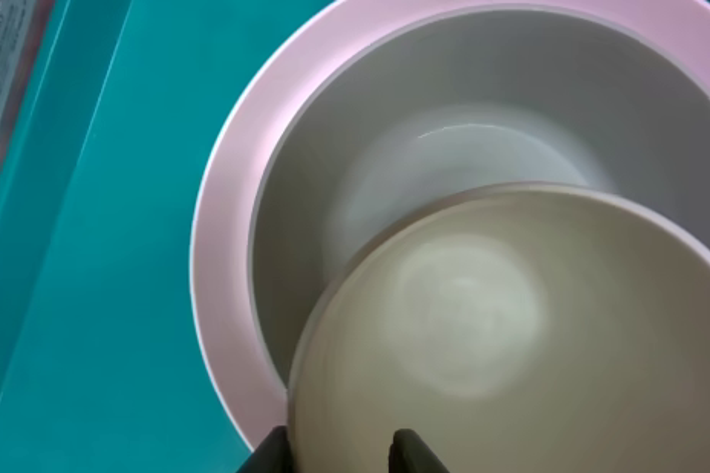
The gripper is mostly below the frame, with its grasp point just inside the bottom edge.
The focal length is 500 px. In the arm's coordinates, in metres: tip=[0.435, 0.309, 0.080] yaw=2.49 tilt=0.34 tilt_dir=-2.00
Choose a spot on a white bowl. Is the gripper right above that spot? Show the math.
White bowl: at (547, 368)
Going straight down, the gripper lands at: (340, 455)
Error right in the image ~ 0.055 m
Error up in the image ~ 0.003 m
Image right, in the arm's axes = (cos(yaw), sin(yaw)) = (cos(2.49), sin(2.49)) = (-0.795, 0.606)
Image up, in the arm's axes = (-sin(yaw), cos(yaw)) = (-0.606, -0.795)
Move = error right * image right + error up * image up = 0.055 * (-0.795, 0.606) + 0.003 * (-0.606, -0.795) = (-0.046, 0.031) m
Target = tip + move = (0.435, 0.309) + (-0.046, 0.031) = (0.389, 0.340) m
Length of the move = sqrt((-0.046)**2 + 0.031**2) = 0.055 m
Lined up (within 0.02 m)? 0.055 >= 0.02, so no
